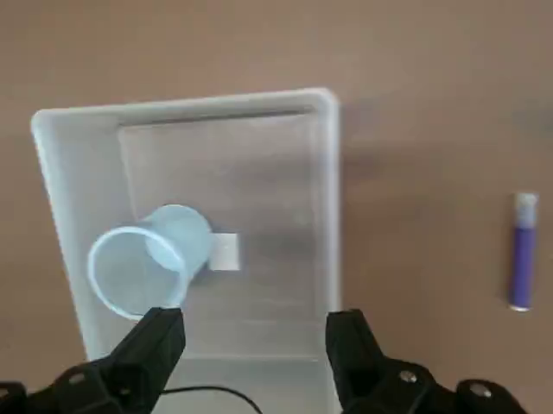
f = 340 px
nearer item, the point at (61, 212) vs the point at (466, 210) - The point at (61, 212)
the point at (498, 97) camera distance - 32.2 cm
3D dist the point at (478, 162) to the point at (107, 69) - 39.4 cm
the point at (478, 162) z distance from camera - 33.9 cm
the point at (101, 197) / the point at (498, 97) distance - 40.8 cm
